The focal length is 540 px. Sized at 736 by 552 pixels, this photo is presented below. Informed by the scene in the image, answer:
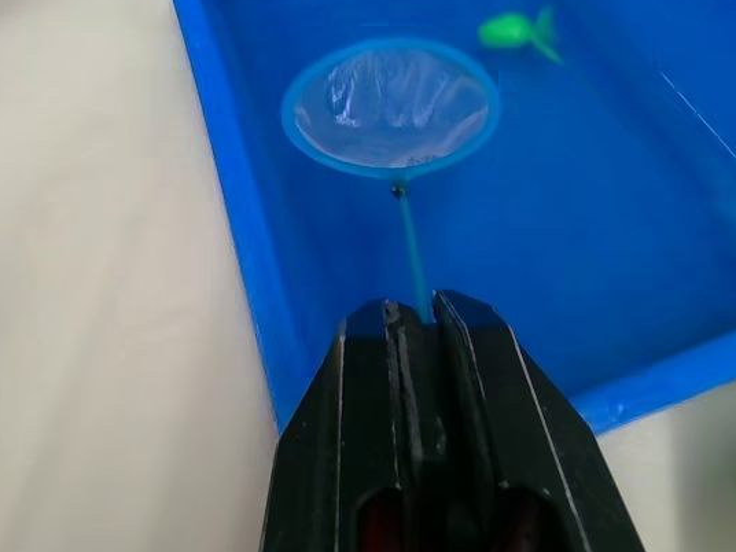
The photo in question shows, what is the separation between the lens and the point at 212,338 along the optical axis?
0.760 feet

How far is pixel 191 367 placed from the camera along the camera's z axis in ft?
0.74

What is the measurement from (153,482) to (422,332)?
0.575 ft

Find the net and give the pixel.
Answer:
(392, 105)

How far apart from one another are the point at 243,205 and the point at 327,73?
6.3 centimetres

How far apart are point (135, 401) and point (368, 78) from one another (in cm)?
15.8

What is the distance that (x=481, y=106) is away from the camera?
7.42 inches

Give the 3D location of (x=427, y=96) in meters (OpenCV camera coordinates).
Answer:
(0.022, -0.064, 0.191)

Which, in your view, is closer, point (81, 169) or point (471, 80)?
point (471, 80)

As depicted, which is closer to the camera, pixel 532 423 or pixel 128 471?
pixel 532 423

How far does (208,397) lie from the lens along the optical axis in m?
0.22

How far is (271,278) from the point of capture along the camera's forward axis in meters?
0.15

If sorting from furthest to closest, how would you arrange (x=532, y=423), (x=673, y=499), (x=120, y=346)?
(x=120, y=346) → (x=673, y=499) → (x=532, y=423)

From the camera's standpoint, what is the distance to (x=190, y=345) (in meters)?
0.23

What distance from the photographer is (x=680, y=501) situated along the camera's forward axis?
172mm

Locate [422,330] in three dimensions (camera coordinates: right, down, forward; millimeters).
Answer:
(8, 8, 76)

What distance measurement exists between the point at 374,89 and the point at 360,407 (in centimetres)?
15.2

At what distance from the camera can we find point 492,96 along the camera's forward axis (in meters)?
0.19
